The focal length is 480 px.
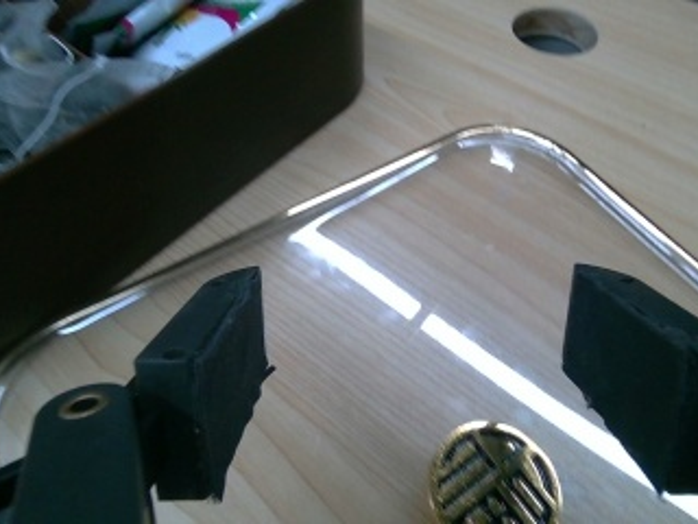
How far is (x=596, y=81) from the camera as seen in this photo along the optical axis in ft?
0.806

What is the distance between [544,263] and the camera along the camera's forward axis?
0.185 metres

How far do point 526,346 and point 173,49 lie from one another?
0.184 metres

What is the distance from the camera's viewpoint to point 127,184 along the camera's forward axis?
16.4cm

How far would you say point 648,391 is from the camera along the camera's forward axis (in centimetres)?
7.2

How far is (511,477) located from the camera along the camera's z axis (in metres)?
0.116

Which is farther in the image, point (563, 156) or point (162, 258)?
point (563, 156)

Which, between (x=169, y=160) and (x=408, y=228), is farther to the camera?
(x=408, y=228)

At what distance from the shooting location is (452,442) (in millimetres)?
122

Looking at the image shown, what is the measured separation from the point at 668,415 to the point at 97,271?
177mm

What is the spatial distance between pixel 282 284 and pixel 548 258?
106 mm

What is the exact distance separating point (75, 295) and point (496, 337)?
152 mm

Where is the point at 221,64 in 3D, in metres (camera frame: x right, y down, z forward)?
(-0.044, -0.068, 0.166)

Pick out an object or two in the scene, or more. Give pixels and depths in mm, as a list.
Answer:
- brass knob [494, 479]: 116 mm

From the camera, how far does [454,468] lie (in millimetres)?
119

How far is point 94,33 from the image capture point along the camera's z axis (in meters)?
0.197

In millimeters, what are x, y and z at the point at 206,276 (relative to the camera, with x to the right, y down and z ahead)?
(-55, 6, 189)

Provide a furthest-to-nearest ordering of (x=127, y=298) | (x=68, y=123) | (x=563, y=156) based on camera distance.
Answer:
(x=563, y=156) > (x=127, y=298) > (x=68, y=123)
